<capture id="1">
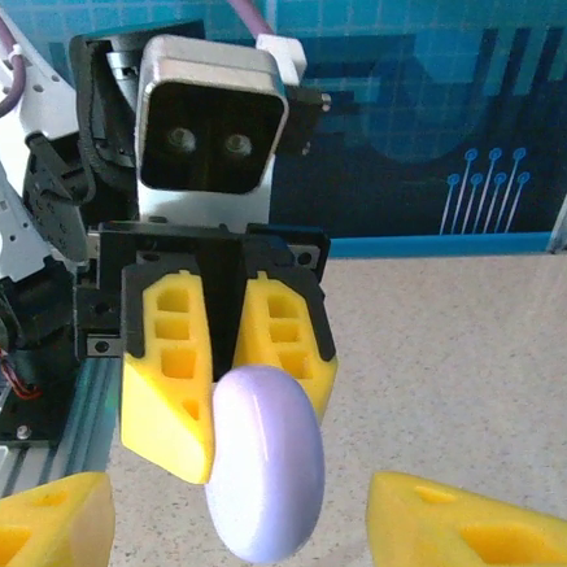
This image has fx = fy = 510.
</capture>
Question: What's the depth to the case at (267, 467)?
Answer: Roughly 110 mm from the viewpoint.

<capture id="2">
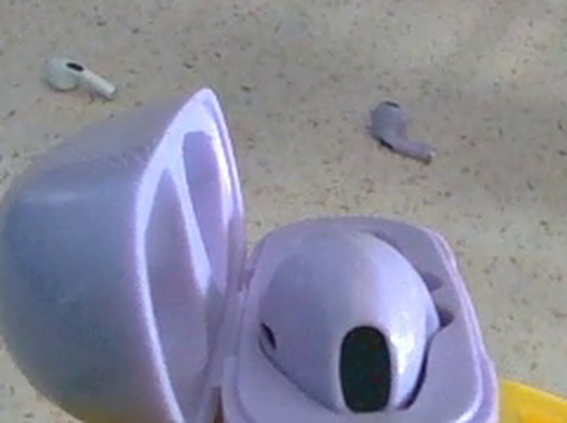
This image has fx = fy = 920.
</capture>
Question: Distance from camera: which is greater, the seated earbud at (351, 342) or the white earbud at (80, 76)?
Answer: The white earbud is deeper.

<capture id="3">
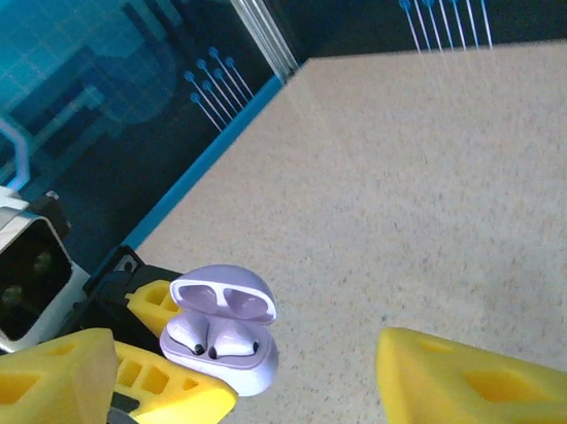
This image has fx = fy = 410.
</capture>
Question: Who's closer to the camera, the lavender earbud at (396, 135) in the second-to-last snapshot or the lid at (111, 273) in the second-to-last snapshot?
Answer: That's the lid.

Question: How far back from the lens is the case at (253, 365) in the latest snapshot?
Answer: Around 147 mm.

